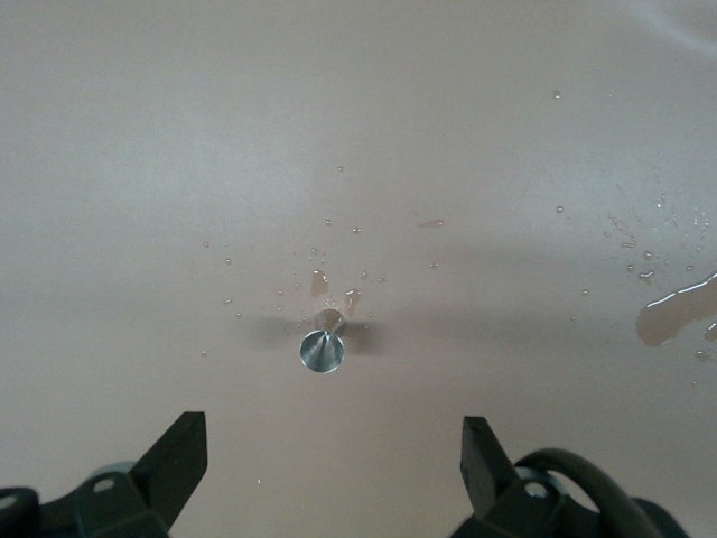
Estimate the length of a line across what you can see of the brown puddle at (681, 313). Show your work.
True size ≈ 4.9 cm
Opposite edges: (672, 293), (687, 325)
Size in pixels = sqrt((687 - 672)^2 + (325 - 293)^2) = 35 px
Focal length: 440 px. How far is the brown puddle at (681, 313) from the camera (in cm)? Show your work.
Depth = focal length * true size / size in pixels = 440 * 4.9 / 35 = 61.6 cm
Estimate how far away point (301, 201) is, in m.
0.557
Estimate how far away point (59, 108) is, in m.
0.543
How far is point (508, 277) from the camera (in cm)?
57.0
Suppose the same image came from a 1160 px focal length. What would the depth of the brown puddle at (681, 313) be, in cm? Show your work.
Depth = focal length * true size / size in pixels = 1160 * 4.9 / 35 = 162.4 cm
